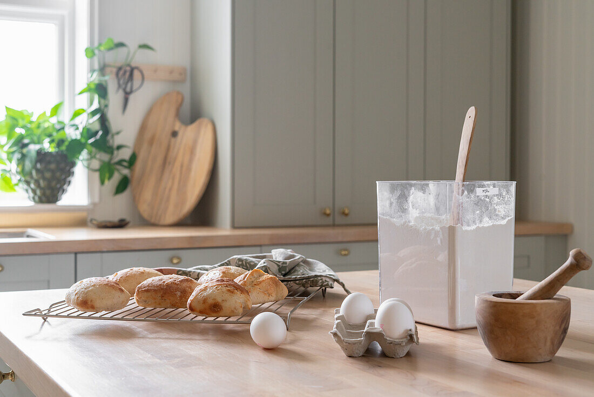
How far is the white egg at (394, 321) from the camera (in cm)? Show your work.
Endpoints: (374, 321), (414, 321)
Actual span ≈ 4.1 cm
Apparent span = 414 − 374 = 40 px
Focal length ≈ 620 px
Distance from the camera = focal length × actual span / apparent span = 620 × 4.1 / 40 = 63.5 cm
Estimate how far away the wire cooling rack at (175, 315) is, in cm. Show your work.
Endpoints: (22, 313), (309, 300)
Actual span ≈ 37.5 cm
Apparent span = √((309 − 22)² + (313 − 300)²) = 287 px
Distance from the camera = focal length × actual span / apparent span = 620 × 37.5 / 287 = 81.0 cm
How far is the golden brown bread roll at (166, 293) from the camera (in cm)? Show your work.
Endpoints: (135, 289), (192, 292)
Actual span ≈ 7.3 cm
Apparent span = √((192 − 135)² + (292 − 289)²) = 57 px
Distance from the camera = focal length × actual span / apparent span = 620 × 7.3 / 57 = 79.4 cm
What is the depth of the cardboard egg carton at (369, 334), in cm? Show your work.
Endpoints: (329, 332), (418, 335)
Actual span ≈ 9.0 cm
Apparent span = √((418 − 329)² + (335 − 332)²) = 89 px
Distance from the camera = focal length × actual span / apparent span = 620 × 9.0 / 89 = 62.7 cm
